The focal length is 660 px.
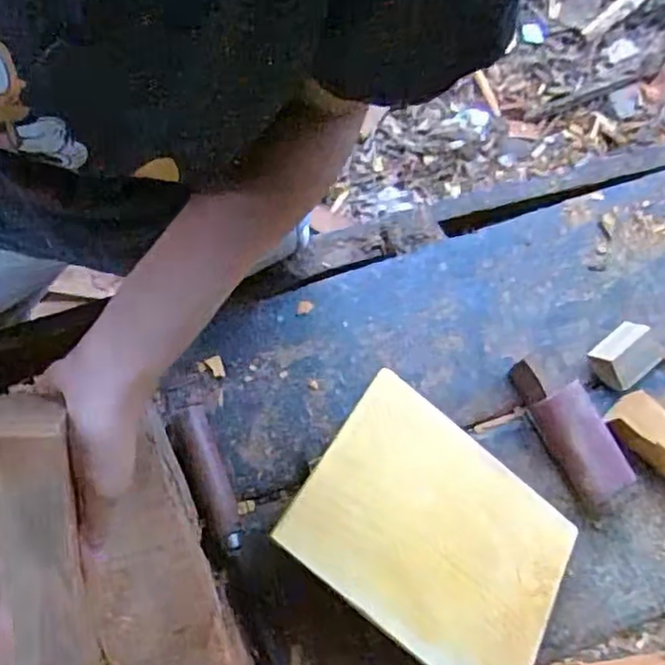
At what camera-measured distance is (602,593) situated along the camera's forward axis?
0.630 m

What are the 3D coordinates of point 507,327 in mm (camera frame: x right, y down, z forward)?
(181, -5, 696)

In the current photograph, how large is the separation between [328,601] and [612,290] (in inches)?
16.95

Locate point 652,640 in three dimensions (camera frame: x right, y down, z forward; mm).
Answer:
(299, 289, 627)

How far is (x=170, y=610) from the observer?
44.9 cm

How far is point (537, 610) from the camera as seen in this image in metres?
0.576

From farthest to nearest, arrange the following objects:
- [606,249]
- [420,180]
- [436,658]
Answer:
1. [420,180]
2. [606,249]
3. [436,658]

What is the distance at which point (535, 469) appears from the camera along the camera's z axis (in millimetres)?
662

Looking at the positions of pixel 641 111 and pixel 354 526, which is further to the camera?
pixel 641 111

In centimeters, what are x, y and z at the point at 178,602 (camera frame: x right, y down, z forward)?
(-10.7, 18.7, 45.1)

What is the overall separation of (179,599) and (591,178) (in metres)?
1.227

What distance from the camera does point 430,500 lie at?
0.579 meters

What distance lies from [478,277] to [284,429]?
10.24 inches

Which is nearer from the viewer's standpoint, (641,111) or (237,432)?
(237,432)

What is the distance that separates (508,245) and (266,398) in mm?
310

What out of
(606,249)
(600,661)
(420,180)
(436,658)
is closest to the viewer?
(436,658)

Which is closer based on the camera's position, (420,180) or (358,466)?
(358,466)

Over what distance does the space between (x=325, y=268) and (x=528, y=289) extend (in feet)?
0.721

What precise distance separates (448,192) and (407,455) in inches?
37.11

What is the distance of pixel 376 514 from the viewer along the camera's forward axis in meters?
0.557

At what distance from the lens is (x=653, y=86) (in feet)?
4.847

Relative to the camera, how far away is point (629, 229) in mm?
737

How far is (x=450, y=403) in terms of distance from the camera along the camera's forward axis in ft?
2.198
